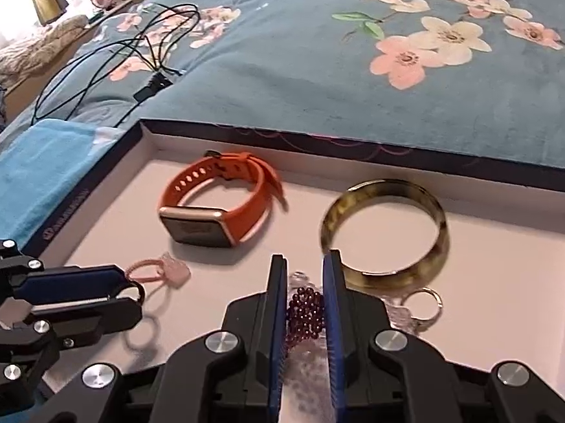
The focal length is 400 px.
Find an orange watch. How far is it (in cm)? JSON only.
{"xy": [189, 224], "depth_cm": 20.3}
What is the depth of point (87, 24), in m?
1.967
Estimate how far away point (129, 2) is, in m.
2.133
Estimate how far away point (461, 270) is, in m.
0.165
